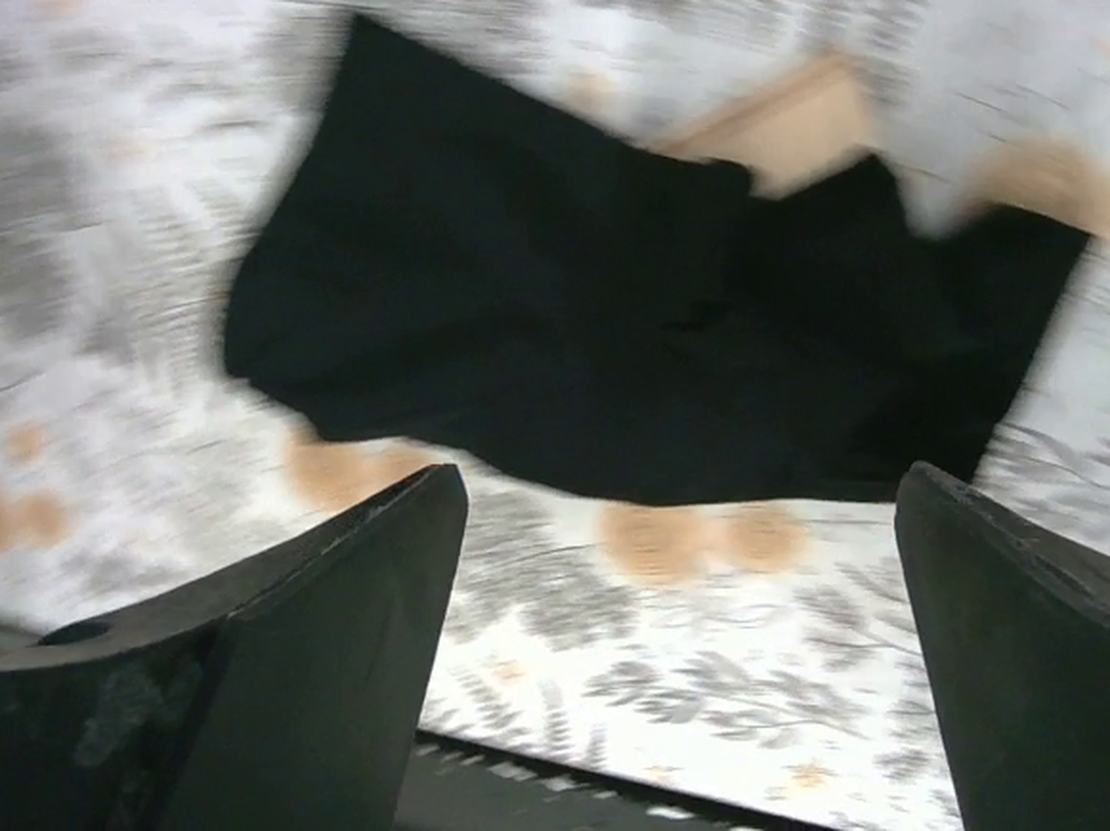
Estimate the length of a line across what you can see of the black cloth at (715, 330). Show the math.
Actual size ≈ 27.9 cm
Edges: (277, 209), (1005, 410)
Size in pixels = √((1005 − 277)² + (410 − 209)²) = 755 px
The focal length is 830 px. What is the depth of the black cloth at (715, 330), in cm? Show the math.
Distance from the camera = focal length × actual size / size in pixels = 830 × 27.9 / 755 = 30.7 cm
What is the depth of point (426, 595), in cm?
13.1
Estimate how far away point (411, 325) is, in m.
0.302
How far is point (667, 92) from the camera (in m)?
0.279
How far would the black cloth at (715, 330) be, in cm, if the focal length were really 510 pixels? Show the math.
Distance from the camera = focal length × actual size / size in pixels = 510 × 27.9 / 755 = 18.8 cm
